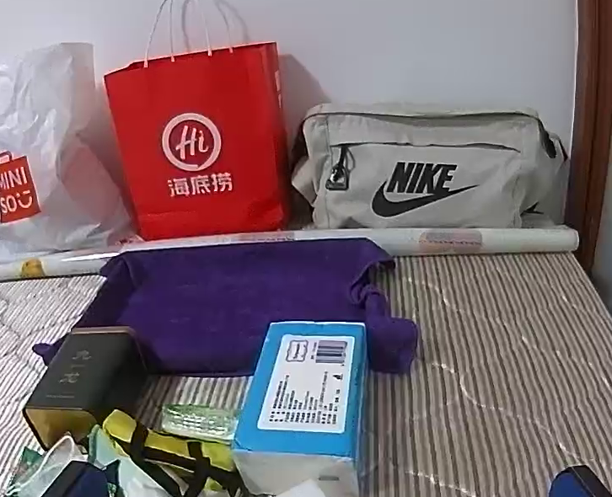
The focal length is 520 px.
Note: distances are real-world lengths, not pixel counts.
Straight-line distance, the spot at pixel (95, 416) to the spot at pixel (298, 134): 0.518 meters.
Comparing how far the spot at pixel (235, 315) and the spot at pixel (534, 82) are from the camera, the farther is the spot at pixel (534, 82).
The image puts the spot at pixel (95, 416) at a depth of 0.396 meters.
The depth at the spot at pixel (249, 28) is 0.750 meters.
Looking through the camera, the spot at pixel (26, 127) is about 0.664 meters away.
From the lens, the spot at pixel (298, 134) is about 0.775 meters away.
